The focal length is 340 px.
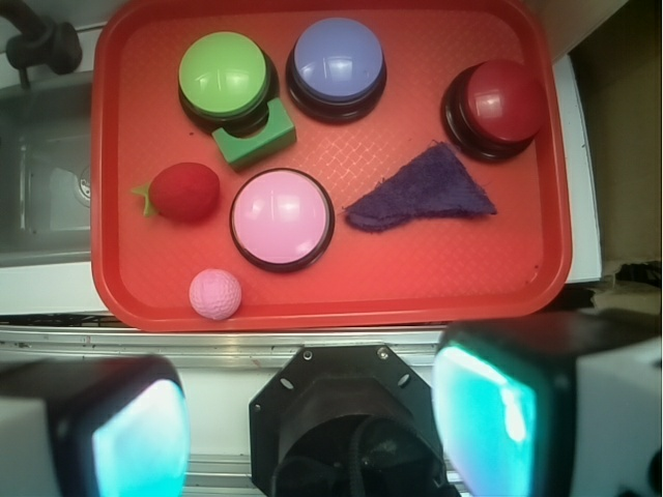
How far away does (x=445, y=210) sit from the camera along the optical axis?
290 millimetres

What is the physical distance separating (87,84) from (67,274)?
7.07 inches

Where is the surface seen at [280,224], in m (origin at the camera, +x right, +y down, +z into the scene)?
(-0.027, -0.023, 0.266)

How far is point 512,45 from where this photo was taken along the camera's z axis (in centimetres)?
30.5

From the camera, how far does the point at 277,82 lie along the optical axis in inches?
11.15

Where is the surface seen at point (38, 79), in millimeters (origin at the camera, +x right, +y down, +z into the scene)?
(-271, -171, 305)

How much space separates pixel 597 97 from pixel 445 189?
185 mm

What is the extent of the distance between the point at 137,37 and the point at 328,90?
0.197 meters

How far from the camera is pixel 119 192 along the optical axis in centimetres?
29.8

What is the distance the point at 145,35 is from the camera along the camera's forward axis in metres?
0.306

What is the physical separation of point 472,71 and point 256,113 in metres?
0.185

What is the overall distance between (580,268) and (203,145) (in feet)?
1.189

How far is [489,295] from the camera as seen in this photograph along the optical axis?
0.295 m

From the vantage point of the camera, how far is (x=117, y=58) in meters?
0.301

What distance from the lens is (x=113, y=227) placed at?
293 mm

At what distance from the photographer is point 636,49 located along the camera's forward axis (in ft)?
0.822

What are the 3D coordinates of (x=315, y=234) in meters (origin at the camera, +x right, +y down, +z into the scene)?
(0.000, -0.015, 0.267)

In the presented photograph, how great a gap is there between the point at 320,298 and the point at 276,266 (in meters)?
0.050
